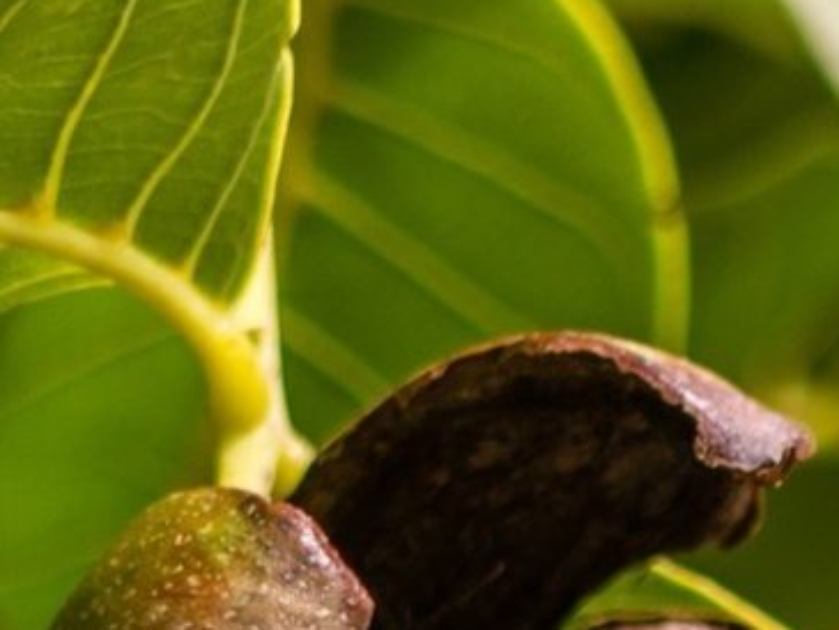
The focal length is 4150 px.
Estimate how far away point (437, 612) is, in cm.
22.3
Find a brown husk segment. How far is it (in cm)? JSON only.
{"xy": [536, 483], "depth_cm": 21.9}
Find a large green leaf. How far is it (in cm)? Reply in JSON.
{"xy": [463, 157], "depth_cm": 28.6}
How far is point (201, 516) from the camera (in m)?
0.201
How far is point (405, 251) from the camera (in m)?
0.284
